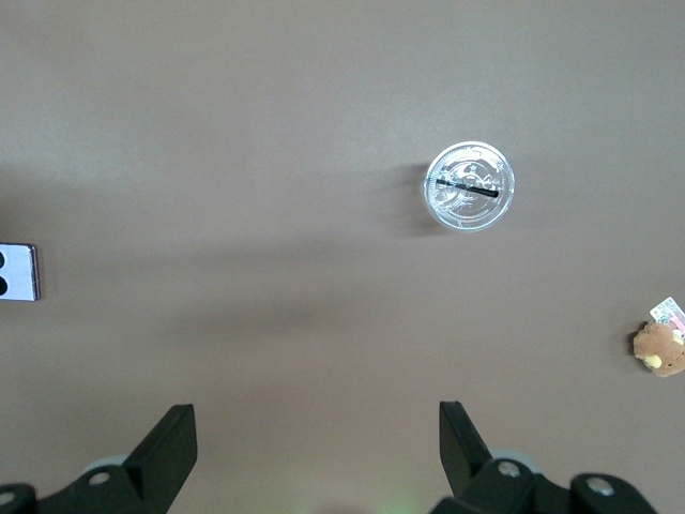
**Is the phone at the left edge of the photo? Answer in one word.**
Yes

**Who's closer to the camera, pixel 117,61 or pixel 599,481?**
Pixel 599,481

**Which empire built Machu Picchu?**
The Inca Empire built Machu Picchu in the 15th century.

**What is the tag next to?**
The tag is next to the small brown plush toy.

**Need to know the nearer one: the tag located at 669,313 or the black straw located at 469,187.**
The black straw

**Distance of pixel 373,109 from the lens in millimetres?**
570 mm

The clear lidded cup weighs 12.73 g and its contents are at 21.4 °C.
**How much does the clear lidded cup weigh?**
12.73 g

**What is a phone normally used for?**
A phone is normally used for calling and messaging people.

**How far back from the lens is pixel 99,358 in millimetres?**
653 mm

